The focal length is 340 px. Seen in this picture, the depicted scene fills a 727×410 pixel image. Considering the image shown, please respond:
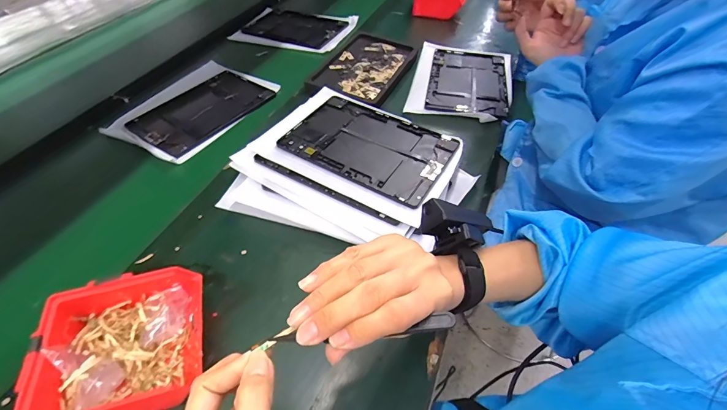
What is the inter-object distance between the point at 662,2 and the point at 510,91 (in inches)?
10.33

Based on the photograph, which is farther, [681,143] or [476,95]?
[476,95]

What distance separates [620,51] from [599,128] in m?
0.11

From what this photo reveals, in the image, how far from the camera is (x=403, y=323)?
0.19m

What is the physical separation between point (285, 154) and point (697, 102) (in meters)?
0.49

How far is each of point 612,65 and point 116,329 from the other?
0.70 m

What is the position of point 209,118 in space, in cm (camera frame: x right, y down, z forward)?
(-28.9, -16.2, 63.8)

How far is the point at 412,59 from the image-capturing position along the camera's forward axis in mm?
722

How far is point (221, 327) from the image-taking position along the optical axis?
385mm

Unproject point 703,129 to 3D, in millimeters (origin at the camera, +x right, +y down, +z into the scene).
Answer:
(371, -82, 372)

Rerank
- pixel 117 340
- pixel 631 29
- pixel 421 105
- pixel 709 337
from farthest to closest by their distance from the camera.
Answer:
pixel 421 105, pixel 631 29, pixel 117 340, pixel 709 337

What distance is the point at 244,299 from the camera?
0.41 metres

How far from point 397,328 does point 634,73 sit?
0.47 metres

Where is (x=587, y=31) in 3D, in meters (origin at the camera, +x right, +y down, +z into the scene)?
(0.371, -0.287, 0.564)

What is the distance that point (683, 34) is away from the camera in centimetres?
36.6

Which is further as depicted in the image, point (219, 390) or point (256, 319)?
point (256, 319)

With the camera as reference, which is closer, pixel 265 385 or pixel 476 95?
pixel 265 385

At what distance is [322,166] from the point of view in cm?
48.5

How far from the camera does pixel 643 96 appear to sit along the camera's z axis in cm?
41.1

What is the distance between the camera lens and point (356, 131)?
53.8 centimetres

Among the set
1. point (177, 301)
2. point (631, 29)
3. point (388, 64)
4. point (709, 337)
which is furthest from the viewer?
point (388, 64)

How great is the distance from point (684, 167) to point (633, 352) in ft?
0.96

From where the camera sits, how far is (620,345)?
23.0cm
